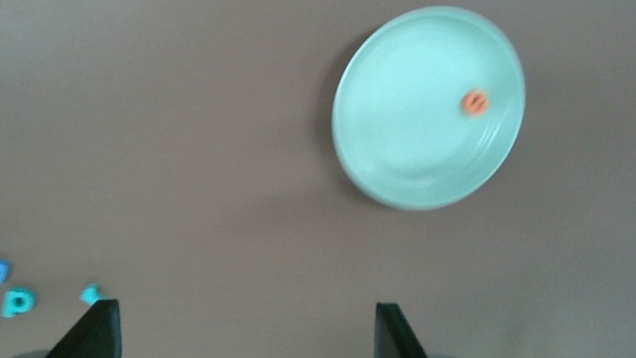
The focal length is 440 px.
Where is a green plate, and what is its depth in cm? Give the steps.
Location: (417, 145)
Edge pixels: (354, 182), (502, 34)
Apparent size = sqrt((502 - 354)^2 + (182 - 34)^2) = 209 px
True size ≈ 20.2 cm
Depth = focal length * true size / apparent size = 440 * 20.2 / 209 = 42.5 cm
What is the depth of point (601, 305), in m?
0.55
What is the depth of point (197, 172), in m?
0.44
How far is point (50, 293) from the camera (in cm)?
45.6
